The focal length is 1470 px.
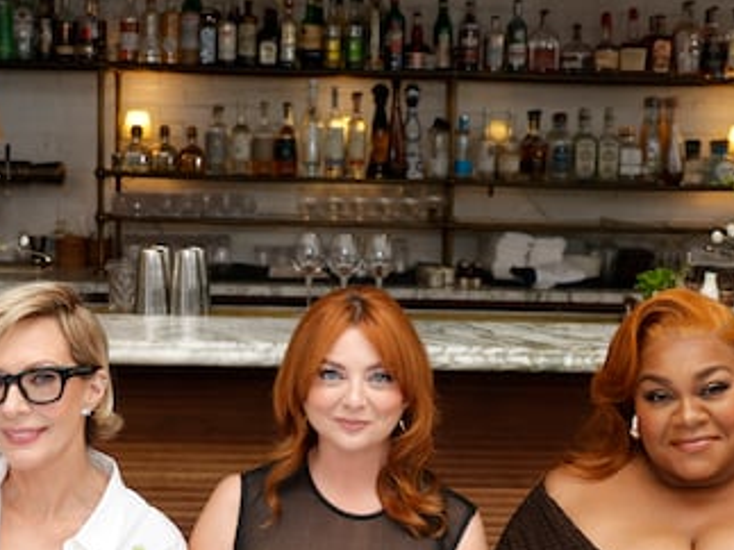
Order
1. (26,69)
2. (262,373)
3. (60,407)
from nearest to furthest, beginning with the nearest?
1. (60,407)
2. (262,373)
3. (26,69)

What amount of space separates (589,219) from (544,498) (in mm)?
4555

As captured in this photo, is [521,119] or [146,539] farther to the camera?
[521,119]

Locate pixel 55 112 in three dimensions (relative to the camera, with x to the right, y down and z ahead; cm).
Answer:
(-142, -74, 669)

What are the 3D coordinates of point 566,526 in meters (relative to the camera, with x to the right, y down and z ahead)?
(0.32, 0.40, 2.33)

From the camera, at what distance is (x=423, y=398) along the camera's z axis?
2.39 metres

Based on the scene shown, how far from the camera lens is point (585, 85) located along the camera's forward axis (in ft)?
22.1

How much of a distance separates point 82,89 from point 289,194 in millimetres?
1054

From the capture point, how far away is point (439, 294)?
611 cm

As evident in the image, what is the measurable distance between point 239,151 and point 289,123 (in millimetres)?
259

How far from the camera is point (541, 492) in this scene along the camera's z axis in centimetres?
241

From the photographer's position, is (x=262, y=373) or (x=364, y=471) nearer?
(x=364, y=471)

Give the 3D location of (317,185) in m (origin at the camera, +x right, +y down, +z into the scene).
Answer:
(-0.23, -0.41, 6.76)

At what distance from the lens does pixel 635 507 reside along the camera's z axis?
234 cm

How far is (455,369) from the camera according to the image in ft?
10.8

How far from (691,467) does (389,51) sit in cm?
441

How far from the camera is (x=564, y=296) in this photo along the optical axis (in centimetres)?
618

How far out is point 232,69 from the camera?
20.9ft

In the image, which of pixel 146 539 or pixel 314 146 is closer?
pixel 146 539

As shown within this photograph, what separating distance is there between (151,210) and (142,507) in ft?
14.0

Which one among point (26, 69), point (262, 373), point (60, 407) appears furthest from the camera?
point (26, 69)

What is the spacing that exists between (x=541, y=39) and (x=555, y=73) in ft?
0.65

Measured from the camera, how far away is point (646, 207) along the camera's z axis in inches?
270
